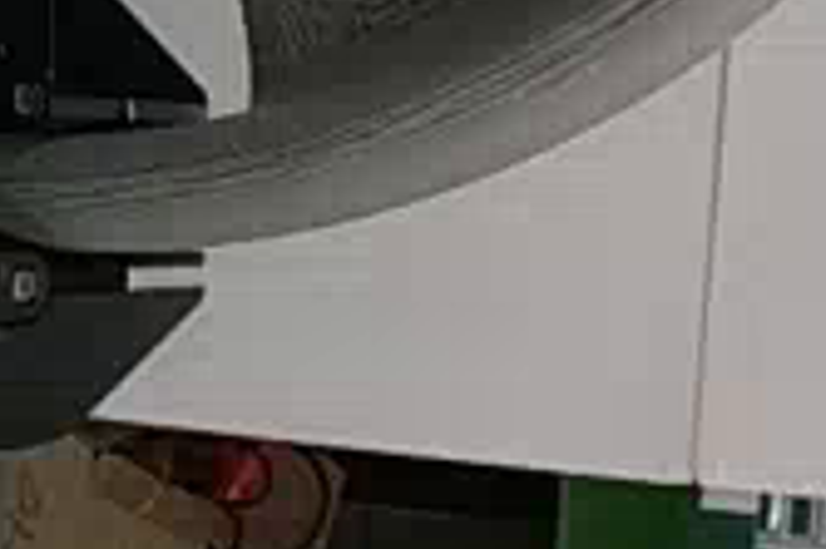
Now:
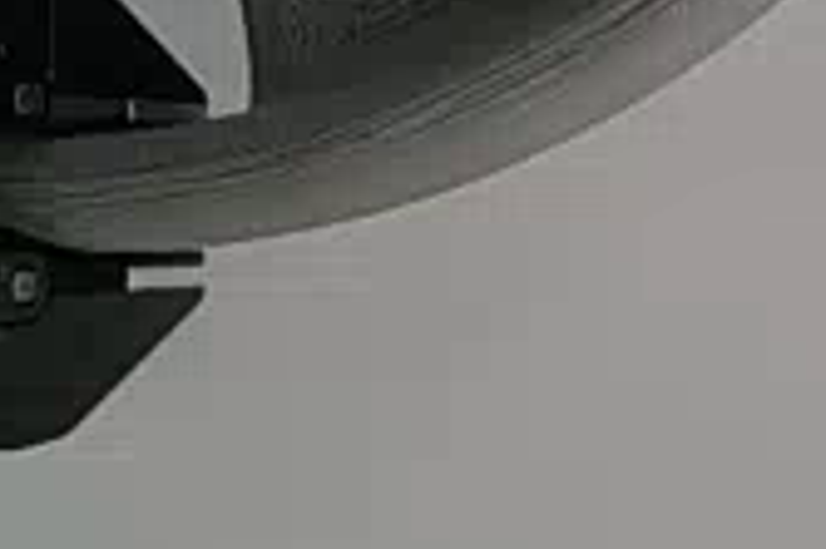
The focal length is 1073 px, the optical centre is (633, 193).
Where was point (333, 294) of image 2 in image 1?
out of view
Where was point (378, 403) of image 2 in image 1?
out of view
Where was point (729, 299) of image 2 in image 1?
out of view
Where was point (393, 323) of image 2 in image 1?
out of view
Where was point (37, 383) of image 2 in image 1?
on the gripper
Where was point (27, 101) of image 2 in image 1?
on the gripper
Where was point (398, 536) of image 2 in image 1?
out of view
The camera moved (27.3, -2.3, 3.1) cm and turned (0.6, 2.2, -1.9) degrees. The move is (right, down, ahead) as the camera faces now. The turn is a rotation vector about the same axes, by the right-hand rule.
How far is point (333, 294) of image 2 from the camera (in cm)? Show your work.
Same point in image 1: out of view, so can't triangulate
Depth ≈ 32.3 cm
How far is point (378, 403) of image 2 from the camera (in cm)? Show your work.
Same point in image 1: out of view, so can't triangulate
Depth ≈ 32.3 cm
